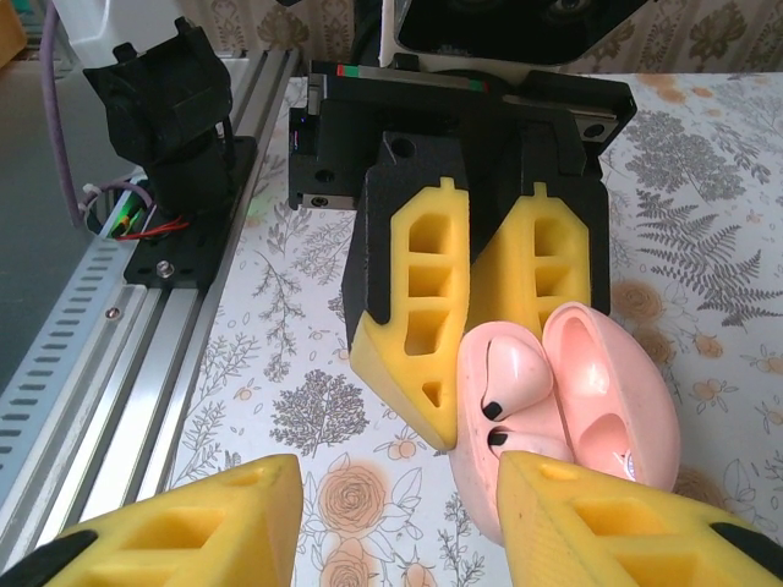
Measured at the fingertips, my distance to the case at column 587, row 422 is four centimetres.
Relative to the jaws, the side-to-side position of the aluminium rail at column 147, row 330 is nineteen centimetres to the left.
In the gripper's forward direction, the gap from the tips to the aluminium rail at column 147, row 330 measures twenty-four centimetres.
